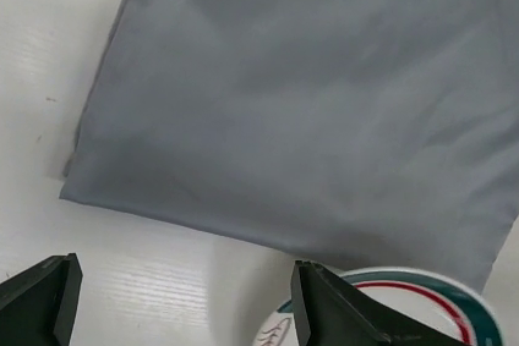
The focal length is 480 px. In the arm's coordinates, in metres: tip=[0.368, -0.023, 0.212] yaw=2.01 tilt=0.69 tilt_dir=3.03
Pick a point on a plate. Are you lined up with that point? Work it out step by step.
Plate: at (440, 302)
Going straight down, the gripper lands at: (81, 161)
Offset right in the image ~ 0.313 m
Offset up in the image ~ -0.150 m
Image right, in the arm's axes = (cos(yaw), sin(yaw)) = (cos(2.01), sin(2.01)) = (-0.425, 0.905)
Image up, in the arm's axes = (-sin(yaw), cos(yaw)) = (-0.905, -0.425)
Move = offset right * image right + offset up * image up = 0.313 * (-0.425, 0.905) + (-0.150) * (-0.905, -0.425) = (0.003, 0.347) m
Goal = tip + move = (0.368, -0.023) + (0.003, 0.347) = (0.371, 0.324) m
Length of the move = sqrt(0.003**2 + 0.347**2) = 0.347 m
Lined up (within 0.02 m)? 0.347 >= 0.02, so no
